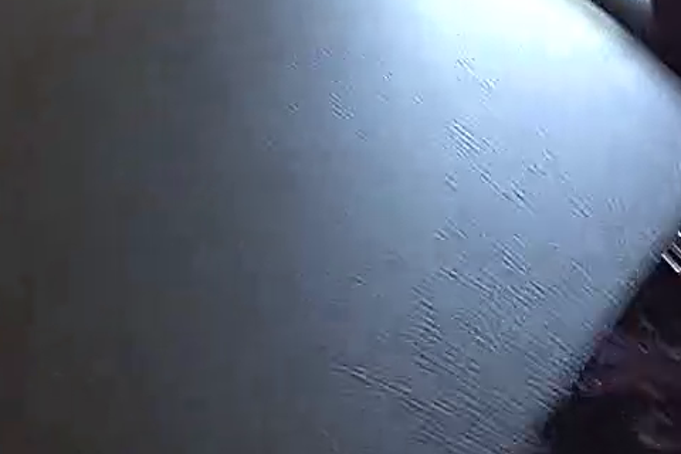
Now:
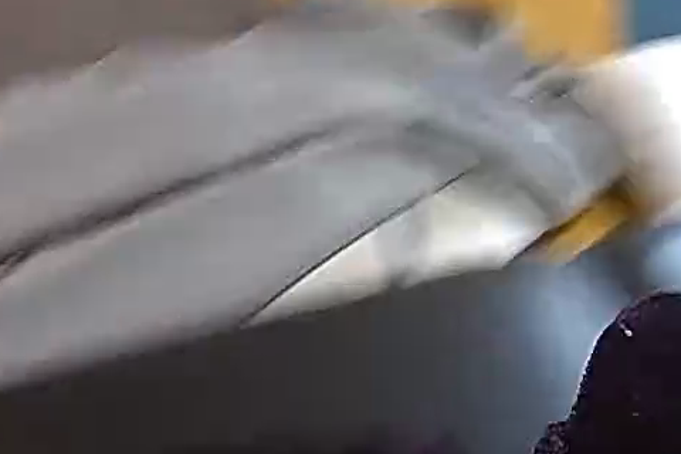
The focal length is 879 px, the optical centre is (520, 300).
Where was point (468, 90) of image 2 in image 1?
out of view
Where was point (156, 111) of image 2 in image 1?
out of view
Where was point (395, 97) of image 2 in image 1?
out of view
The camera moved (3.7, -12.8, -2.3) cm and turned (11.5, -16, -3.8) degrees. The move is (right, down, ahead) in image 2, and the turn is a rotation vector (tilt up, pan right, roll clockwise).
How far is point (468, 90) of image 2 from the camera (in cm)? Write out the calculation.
Same point in image 1: out of view, so can't triangulate
Estimated depth ≈ 76.8 cm
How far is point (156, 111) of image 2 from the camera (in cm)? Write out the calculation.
Same point in image 1: out of view, so can't triangulate
Estimated depth ≈ 68.1 cm
